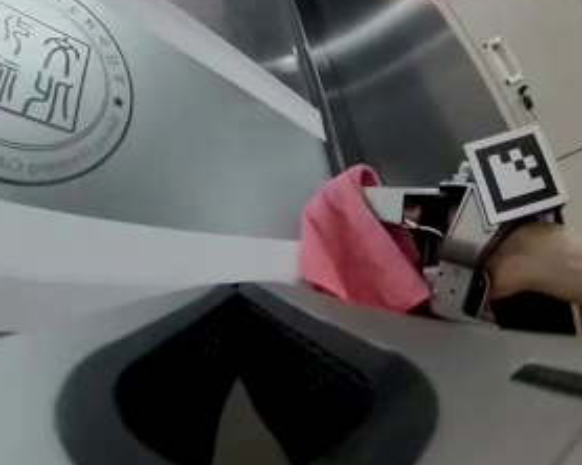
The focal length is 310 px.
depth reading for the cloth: 11.2 in
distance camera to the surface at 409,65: 18.4 in
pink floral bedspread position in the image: Can't see any pink floral bedspread
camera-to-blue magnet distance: Not visible
